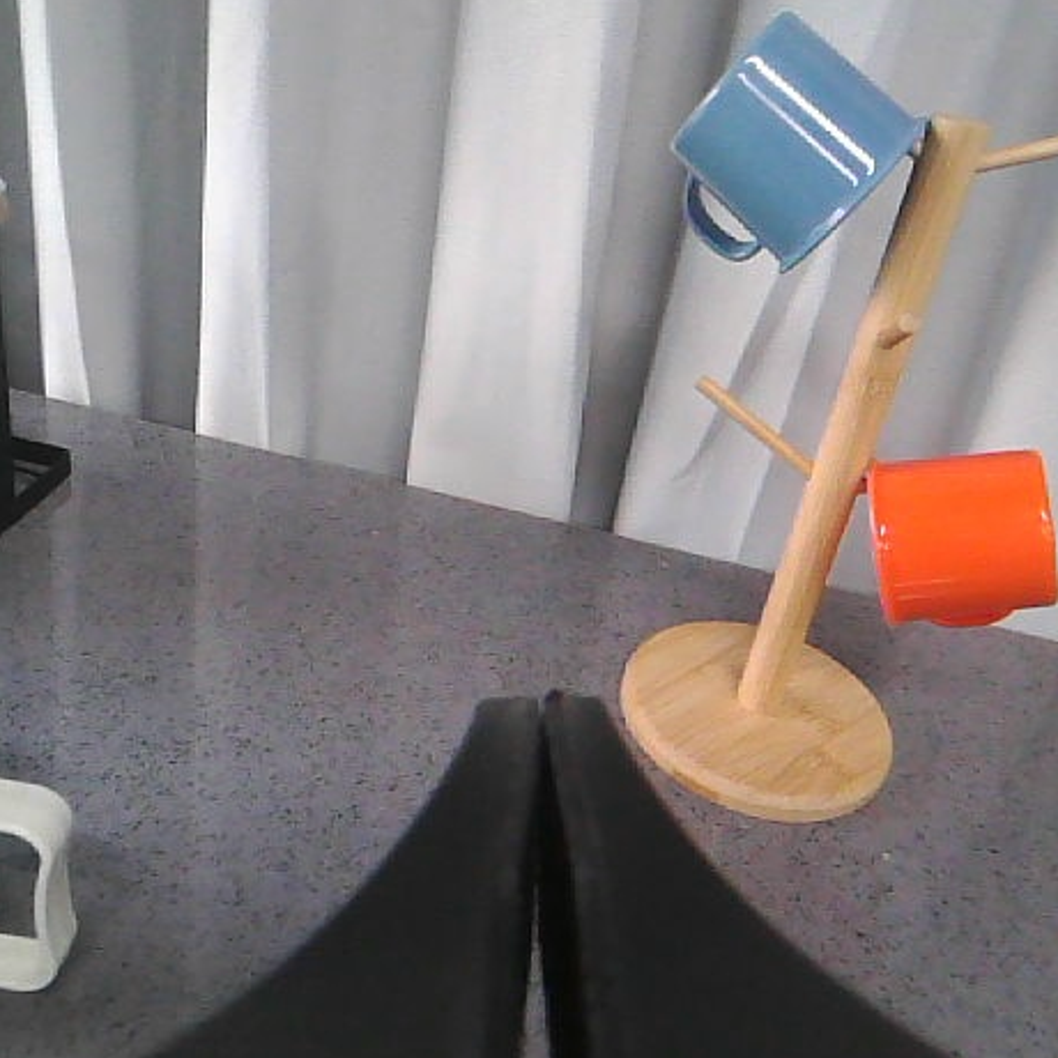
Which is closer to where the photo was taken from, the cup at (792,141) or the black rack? Closer: the cup
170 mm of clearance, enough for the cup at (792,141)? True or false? True
